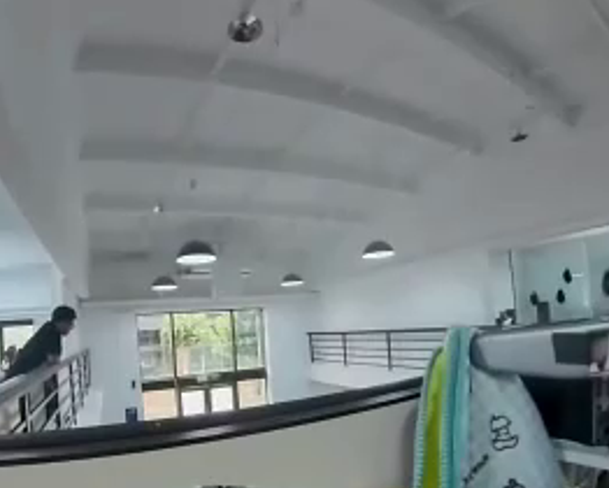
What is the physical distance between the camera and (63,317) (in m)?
2.66

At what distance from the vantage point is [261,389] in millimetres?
7156

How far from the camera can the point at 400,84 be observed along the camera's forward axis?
4.20m

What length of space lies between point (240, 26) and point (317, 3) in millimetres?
1339

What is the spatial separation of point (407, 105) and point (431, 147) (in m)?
1.34

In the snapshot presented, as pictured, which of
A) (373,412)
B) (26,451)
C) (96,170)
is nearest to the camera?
(26,451)

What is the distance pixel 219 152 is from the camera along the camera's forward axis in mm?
5046

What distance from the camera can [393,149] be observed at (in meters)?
5.80

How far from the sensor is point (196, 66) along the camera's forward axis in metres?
3.37

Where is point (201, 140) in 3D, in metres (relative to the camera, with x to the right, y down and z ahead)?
(-1.370, -1.462, 4.724)

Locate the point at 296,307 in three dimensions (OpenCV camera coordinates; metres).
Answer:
(-0.162, 1.424, 7.847)

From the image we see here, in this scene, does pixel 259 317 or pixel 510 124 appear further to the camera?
pixel 259 317

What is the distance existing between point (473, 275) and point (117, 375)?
23.720 feet

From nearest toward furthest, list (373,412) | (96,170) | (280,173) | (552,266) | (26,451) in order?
(26,451)
(373,412)
(96,170)
(280,173)
(552,266)

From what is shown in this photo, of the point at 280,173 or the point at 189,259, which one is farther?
the point at 280,173

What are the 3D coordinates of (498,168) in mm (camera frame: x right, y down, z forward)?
(3412, -1401, 6136)

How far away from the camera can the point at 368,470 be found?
0.84 meters

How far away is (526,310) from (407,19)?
5.68 meters

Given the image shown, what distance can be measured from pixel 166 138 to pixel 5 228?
2.73 metres

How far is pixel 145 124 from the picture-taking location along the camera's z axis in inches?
160.28

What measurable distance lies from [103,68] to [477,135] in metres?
5.18

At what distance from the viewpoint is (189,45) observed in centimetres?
310.1

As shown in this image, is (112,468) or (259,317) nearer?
(112,468)
